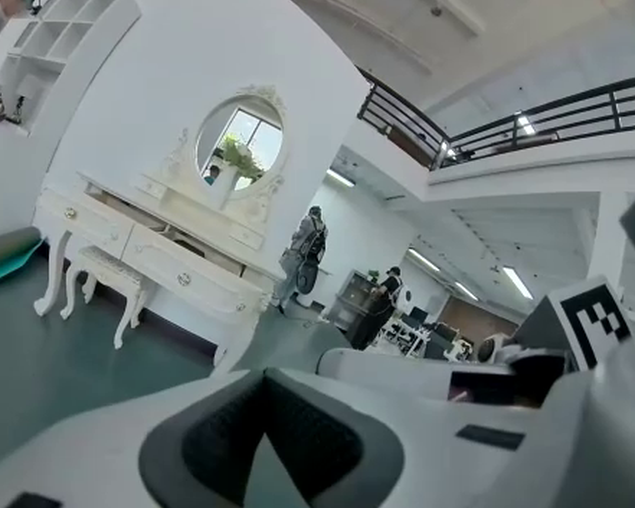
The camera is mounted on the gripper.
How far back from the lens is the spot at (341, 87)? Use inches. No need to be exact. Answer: around 46 in
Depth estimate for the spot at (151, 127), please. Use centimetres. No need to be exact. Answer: around 87 cm
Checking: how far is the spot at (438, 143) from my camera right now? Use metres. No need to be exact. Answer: around 3.43 m
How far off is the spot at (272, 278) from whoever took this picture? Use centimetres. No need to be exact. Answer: around 77 cm
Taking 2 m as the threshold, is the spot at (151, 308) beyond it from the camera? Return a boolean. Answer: false
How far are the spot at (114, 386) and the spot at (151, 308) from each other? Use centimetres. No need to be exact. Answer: around 55 cm
